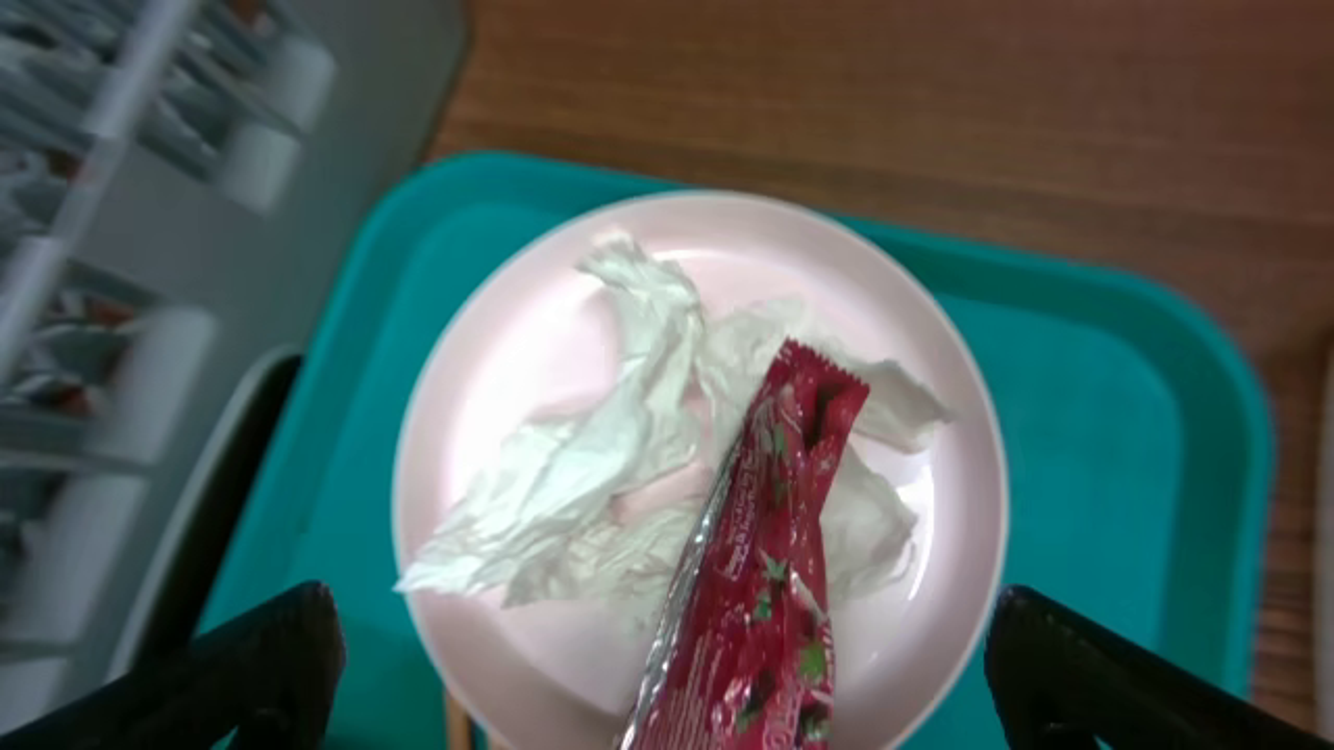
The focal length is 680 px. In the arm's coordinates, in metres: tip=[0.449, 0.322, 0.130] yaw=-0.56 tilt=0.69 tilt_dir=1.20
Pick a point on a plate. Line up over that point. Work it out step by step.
Plate: pixel (538, 665)
Spot straight below the gripper: (707, 587)
Gap right in the image ≈ -0.057 m
Gap up in the image ≈ -0.026 m
Image right, in the arm's axes = (cos(yaw), sin(yaw)) = (cos(-0.56), sin(-0.56)) = (0.847, -0.531)
Image up, in the arm's axes = (-sin(yaw), cos(yaw)) = (0.531, 0.847)
Move = gap right × image right + gap up × image up = -0.057 × (0.847, -0.531) + (-0.026) × (0.531, 0.847) = (-0.062, 0.008) m
Goal = tip + move = (0.449, 0.322) + (-0.062, 0.008) = (0.387, 0.330) m
Distance to move = √((-0.062)² + 0.008²) = 0.063 m
Already lined up (within 0.02 m)? 0.063 ≥ 0.02, so no
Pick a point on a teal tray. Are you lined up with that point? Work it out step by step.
Teal tray: pixel (1132, 413)
Spot straight below the gripper: (707, 587)
Gap right in the image ≈ 0.129 m
Gap up in the image ≈ 0.052 m
Image right, in the arm's axes = (cos(yaw), sin(yaw)) = (cos(-0.56), sin(-0.56)) = (0.847, -0.531)
Image up, in the arm's axes = (-sin(yaw), cos(yaw)) = (0.531, 0.847)
Move = gap right × image right + gap up × image up = 0.129 × (0.847, -0.531) + 0.052 × (0.531, 0.847) = (0.137, -0.024) m
Goal = tip + move = (0.449, 0.322) + (0.137, -0.024) = (0.586, 0.298) m
Distance to move = √(0.137² + (-0.024)²) = 0.139 m
Lined up (within 0.02 m)? 0.139 ≥ 0.02, so no
